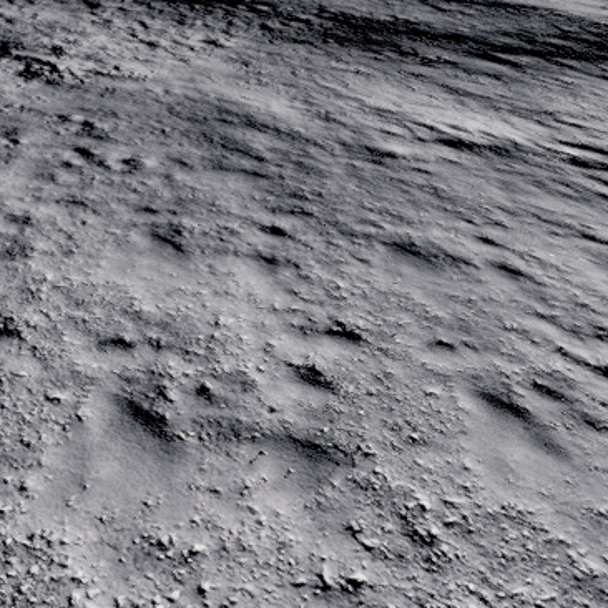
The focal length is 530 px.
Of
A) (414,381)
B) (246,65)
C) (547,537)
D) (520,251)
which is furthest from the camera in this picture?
(246,65)

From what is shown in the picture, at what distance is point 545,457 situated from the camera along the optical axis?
5438mm

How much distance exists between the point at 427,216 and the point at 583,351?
472 cm

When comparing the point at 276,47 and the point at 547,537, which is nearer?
the point at 547,537

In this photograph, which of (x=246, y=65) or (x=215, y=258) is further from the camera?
(x=246, y=65)

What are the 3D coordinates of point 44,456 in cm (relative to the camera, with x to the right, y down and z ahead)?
(-238, 142, 487)

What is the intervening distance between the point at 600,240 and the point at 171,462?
33.8 feet

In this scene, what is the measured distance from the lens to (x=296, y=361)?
6473mm

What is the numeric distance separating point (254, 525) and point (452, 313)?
471 cm

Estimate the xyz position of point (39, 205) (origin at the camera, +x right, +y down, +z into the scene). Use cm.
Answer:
(-455, -163, 972)

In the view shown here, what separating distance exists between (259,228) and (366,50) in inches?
881

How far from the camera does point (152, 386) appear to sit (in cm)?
583

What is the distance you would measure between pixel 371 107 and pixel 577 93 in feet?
37.8

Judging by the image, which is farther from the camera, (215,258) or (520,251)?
(520,251)

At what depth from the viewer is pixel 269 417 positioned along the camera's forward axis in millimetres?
5579

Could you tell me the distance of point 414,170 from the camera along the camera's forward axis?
547 inches

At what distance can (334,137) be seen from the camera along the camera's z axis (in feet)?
51.5

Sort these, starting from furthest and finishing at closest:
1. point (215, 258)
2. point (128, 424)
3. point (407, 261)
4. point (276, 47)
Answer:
point (276, 47)
point (407, 261)
point (215, 258)
point (128, 424)

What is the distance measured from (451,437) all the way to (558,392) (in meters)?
1.87

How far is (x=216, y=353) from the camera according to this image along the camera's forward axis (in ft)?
21.2

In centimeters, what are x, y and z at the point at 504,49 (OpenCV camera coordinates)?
(1130, -1407, 3129)

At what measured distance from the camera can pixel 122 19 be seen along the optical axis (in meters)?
30.6

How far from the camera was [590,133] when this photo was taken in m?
19.9
